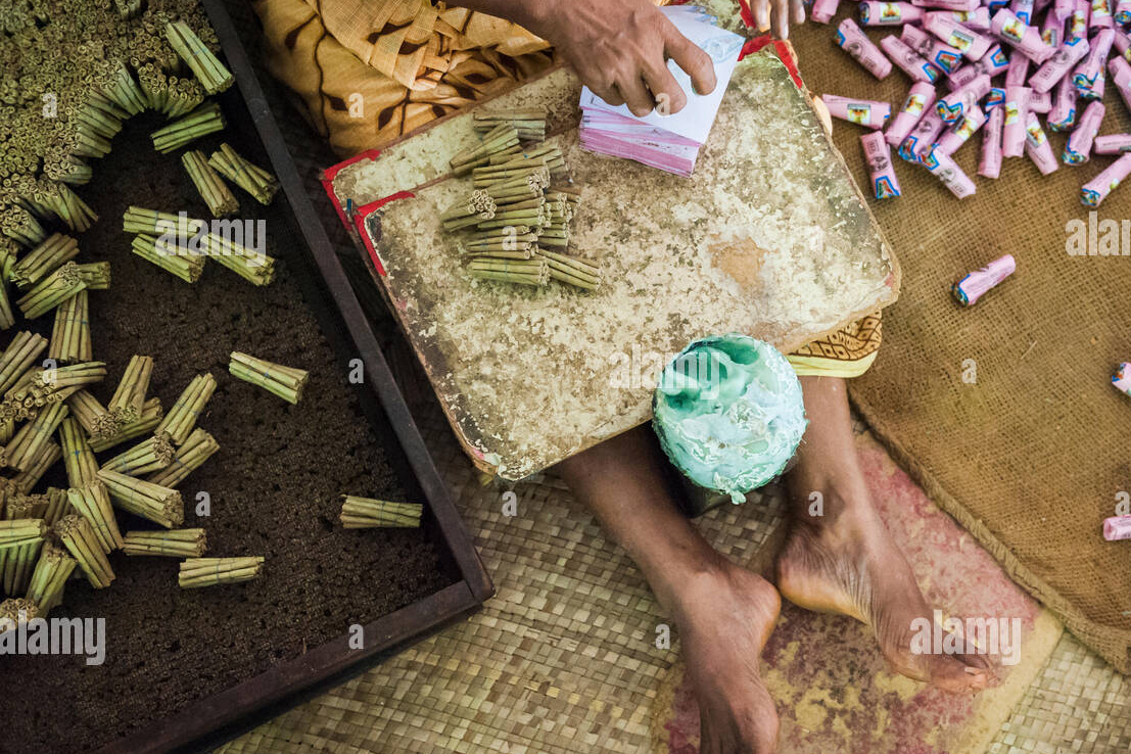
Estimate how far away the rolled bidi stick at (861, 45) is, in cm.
242.8
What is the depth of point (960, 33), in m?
2.38
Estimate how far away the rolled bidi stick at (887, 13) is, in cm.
242.8
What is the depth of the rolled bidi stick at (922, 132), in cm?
237.1
